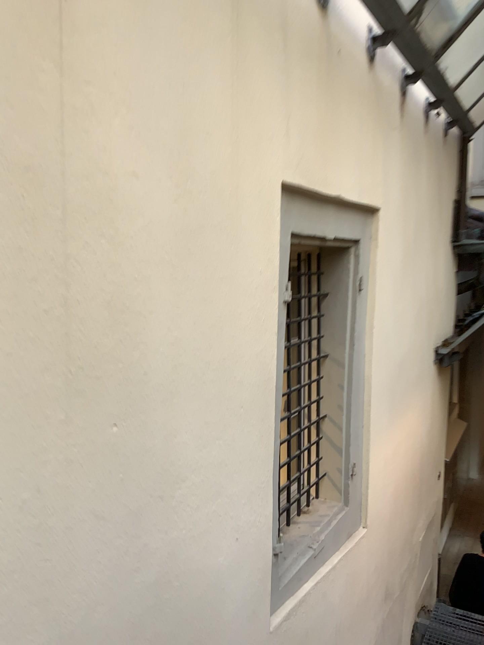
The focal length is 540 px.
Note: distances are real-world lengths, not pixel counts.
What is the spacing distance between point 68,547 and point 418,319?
3091 mm

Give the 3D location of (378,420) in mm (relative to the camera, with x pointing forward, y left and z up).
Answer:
(3057, -769, -570)

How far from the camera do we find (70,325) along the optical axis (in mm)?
1028

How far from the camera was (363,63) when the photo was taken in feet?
7.83

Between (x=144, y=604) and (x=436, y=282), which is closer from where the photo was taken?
(x=144, y=604)

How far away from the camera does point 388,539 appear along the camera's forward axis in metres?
3.47

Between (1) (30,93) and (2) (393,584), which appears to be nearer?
(1) (30,93)

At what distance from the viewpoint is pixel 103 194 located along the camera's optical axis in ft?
3.54

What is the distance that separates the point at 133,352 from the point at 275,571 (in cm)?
138

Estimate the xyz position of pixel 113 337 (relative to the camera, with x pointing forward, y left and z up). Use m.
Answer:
(1.13, 0.27, -0.04)

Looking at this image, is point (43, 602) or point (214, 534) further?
point (214, 534)

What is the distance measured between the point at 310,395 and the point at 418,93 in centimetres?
186

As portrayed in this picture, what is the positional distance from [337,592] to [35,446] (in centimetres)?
217

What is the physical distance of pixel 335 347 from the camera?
9.19ft

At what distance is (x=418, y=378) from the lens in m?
3.83

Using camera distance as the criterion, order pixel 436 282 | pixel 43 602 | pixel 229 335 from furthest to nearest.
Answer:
pixel 436 282
pixel 229 335
pixel 43 602

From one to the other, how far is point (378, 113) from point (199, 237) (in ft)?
5.51

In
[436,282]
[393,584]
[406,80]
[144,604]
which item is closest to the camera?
[144,604]

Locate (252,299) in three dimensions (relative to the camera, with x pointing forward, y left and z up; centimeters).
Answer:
(166, -3, 6)

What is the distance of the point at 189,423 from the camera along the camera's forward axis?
142cm

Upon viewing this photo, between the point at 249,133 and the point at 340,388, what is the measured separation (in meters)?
1.64

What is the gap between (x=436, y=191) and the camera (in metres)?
4.02

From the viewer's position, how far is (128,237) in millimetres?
1153
